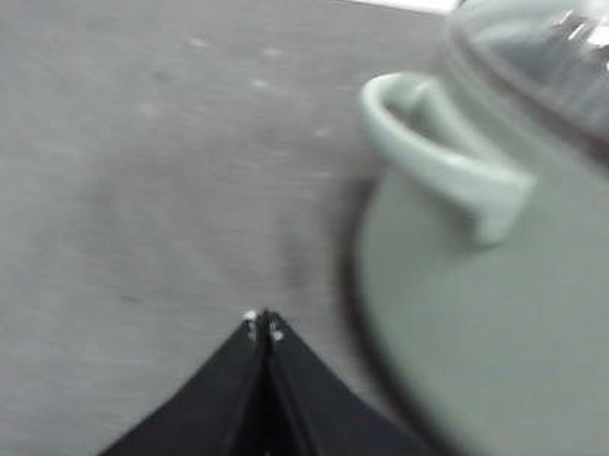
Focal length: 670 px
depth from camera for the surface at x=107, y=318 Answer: The depth is 29.1 centimetres.
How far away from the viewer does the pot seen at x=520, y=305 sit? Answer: Estimated at 21.9 centimetres.
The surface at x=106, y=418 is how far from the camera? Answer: Estimated at 25.2 centimetres.
